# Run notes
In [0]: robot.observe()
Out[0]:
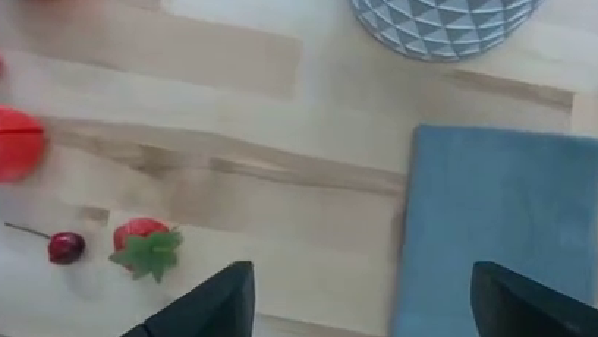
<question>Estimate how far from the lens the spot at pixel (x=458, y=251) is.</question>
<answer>It's 27.8 cm away.</answer>
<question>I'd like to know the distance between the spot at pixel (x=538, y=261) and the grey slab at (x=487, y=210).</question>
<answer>4.3 cm or so.</answer>
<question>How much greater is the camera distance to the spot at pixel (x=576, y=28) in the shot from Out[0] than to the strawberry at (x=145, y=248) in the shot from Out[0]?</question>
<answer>4.3 cm.</answer>
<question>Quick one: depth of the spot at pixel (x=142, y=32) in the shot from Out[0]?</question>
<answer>32.4 cm.</answer>
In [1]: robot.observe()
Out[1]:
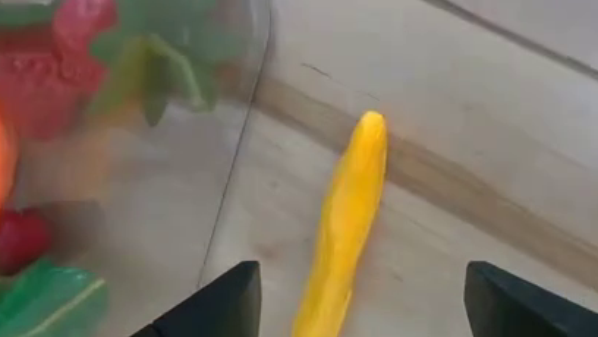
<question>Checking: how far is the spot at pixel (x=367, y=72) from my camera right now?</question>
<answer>I'd say 12.4 cm.</answer>
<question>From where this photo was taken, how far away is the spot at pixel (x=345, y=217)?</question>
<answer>12.0 cm or so.</answer>
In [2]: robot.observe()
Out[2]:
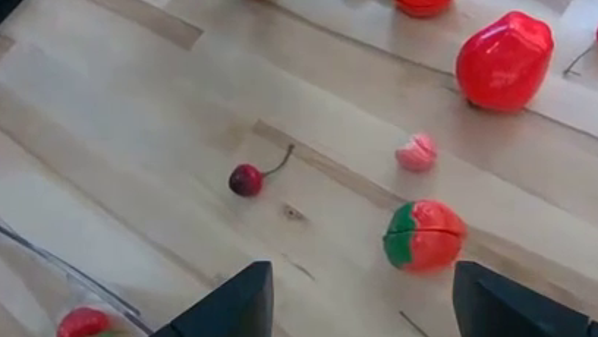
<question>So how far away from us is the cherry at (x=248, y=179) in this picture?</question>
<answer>Maybe 33.0 cm.</answer>
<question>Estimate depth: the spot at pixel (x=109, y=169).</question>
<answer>Maybe 38.6 cm.</answer>
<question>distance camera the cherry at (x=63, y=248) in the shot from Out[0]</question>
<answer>Around 28.3 cm.</answer>
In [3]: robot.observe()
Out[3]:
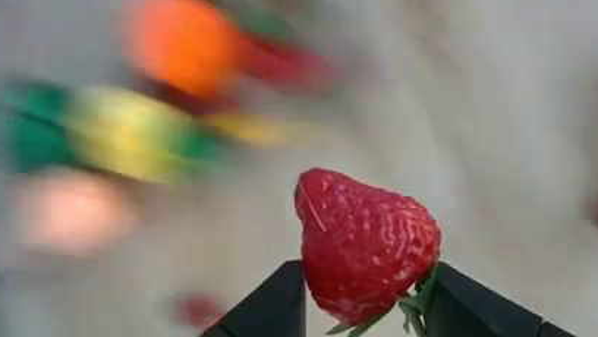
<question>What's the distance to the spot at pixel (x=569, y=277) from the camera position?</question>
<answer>About 21.8 cm from the camera.</answer>
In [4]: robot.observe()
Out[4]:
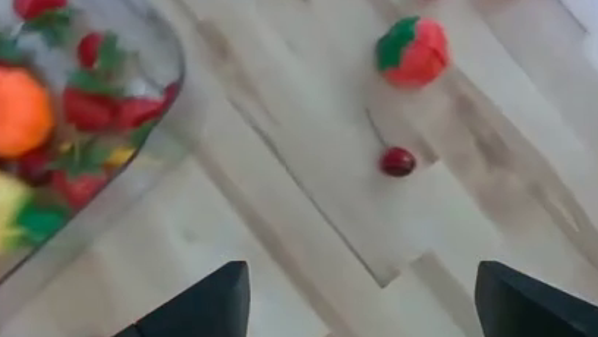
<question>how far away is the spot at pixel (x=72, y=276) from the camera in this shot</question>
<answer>Close to 31.7 cm.</answer>
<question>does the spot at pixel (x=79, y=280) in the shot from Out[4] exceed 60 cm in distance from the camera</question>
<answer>no</answer>
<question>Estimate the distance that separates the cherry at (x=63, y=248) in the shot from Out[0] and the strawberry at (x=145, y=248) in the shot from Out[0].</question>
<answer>Somewhere around 5.2 cm.</answer>
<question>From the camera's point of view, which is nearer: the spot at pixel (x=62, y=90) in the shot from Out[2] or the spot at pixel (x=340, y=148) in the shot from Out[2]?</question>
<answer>The nearer one is the spot at pixel (x=340, y=148) in the shot from Out[2].</answer>
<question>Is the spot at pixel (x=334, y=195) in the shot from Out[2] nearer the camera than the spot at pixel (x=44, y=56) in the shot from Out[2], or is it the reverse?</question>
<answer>The nearer one is the spot at pixel (x=334, y=195) in the shot from Out[2].</answer>
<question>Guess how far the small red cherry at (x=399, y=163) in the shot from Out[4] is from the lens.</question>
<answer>31.0 cm.</answer>
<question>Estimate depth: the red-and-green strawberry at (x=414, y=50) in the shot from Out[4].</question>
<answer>About 29.4 cm from the camera.</answer>
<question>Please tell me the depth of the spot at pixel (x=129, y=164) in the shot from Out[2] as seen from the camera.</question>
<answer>The depth is 38.3 cm.</answer>
